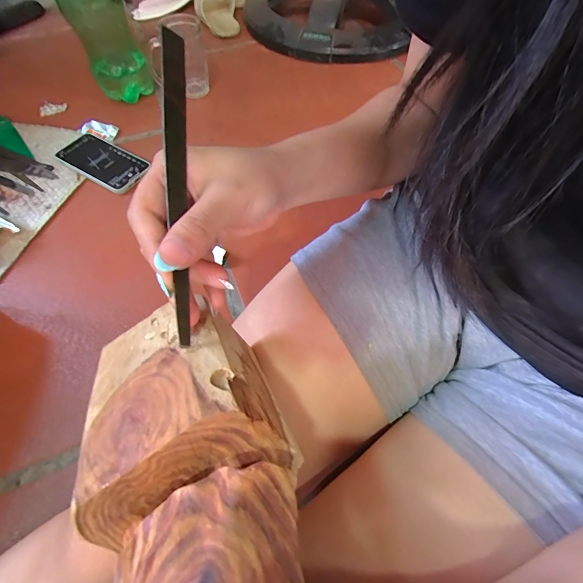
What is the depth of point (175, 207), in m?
0.177
